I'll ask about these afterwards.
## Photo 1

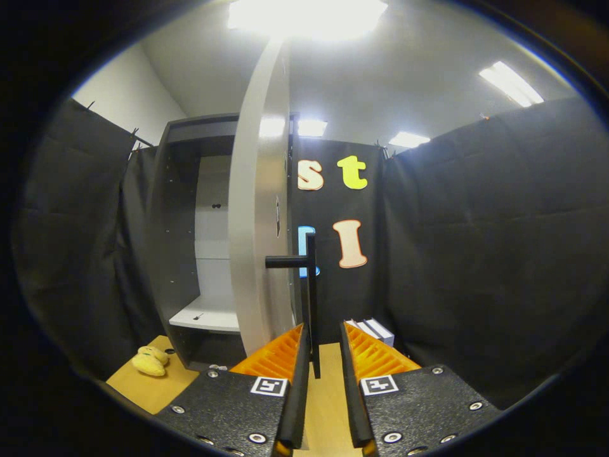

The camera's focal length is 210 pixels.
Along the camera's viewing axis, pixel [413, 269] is 39.9 inches out.
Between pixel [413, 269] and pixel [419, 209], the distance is 15.2 inches.
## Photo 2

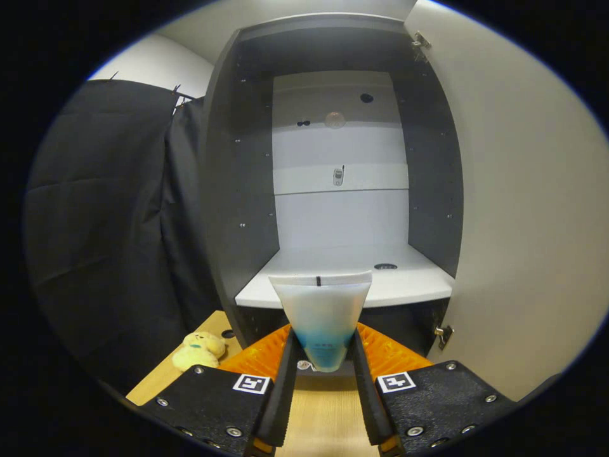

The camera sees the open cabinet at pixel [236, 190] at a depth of 12.9 inches.
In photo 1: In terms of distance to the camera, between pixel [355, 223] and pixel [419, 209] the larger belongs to pixel [355, 223].
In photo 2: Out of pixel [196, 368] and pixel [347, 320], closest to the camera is pixel [196, 368].
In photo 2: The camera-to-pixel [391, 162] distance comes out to 18.2 inches.
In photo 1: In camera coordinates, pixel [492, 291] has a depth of 21.9 inches.
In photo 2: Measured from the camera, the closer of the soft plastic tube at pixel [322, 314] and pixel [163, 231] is the soft plastic tube at pixel [322, 314].
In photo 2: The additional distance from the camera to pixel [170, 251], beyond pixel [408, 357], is 28.3 inches.
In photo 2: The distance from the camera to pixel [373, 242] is 19.9 inches.
